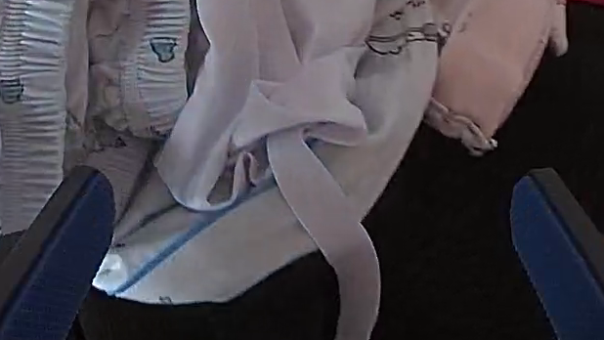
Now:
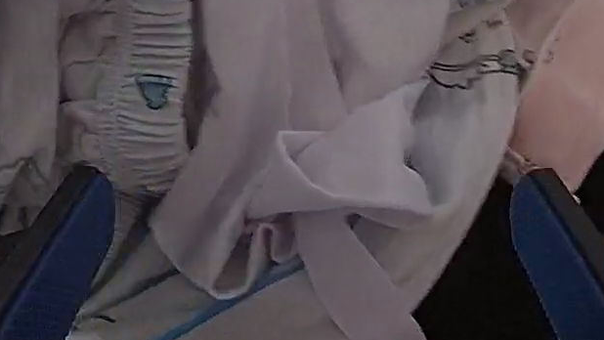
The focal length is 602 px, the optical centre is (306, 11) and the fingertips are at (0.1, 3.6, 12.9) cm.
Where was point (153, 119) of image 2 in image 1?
[163, 70]
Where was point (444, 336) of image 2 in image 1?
[388, 242]
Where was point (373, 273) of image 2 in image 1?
[329, 185]
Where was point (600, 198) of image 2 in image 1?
[516, 142]
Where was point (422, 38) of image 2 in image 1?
[358, 12]
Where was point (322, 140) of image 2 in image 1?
[284, 86]
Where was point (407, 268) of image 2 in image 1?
[352, 179]
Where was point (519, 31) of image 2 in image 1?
[438, 8]
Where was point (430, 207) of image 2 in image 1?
[369, 133]
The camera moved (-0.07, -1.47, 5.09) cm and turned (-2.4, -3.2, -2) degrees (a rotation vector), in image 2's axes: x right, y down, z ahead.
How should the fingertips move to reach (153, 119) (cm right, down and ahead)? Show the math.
Same point in image 1: (163, 70)
Lens distortion: small
Without the rotation = (163, 70) rotated by (2.4, 3.2, 2) degrees = (197, 40)
Parallax in y = 40 - 119 = -79 px
Pixels from centre = 40 - 11 = 29 px
Depth = (focal length * move down - pixels from centre * move ahead) / parallax = (602 * (-1.47) - 29 * 5.09) / (-79) = (-884.94 - 147.61) / (-79) = -1032.55 / (-79) = 13.1 cm
Right of the camera = (x - centre x) * depth / focal length = (153 - 306) * 13.1 / 602 = -3.3 cm
Down from the camera = (y - centre y) * depth / focal length = (119 - 11) * 13.1 / 602 = 2.4 cm
Offset = (right, down, depth) - fingertips = (-3.3, 2.4, 13.1) - (0.1, 3.6, 12.9) = (-3.4, -1.2, 0.2) cm
Between the fingers? maybe
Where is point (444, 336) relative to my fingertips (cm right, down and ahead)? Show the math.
Same point in image 1: (388, 242)
Lens distortion: too large to triangulate
Estimated depth ~ 15.7 cm
Right of the camera ~ 4.1 cm
Down from the camera ~ 9.7 cm
Offset = (right, down, depth) - fingertips = (4.1, 9.7, 15.7) - (0.1, 3.6, 12.9) = (4.0, 6.1, 2.8) cm
Between the fingers? no
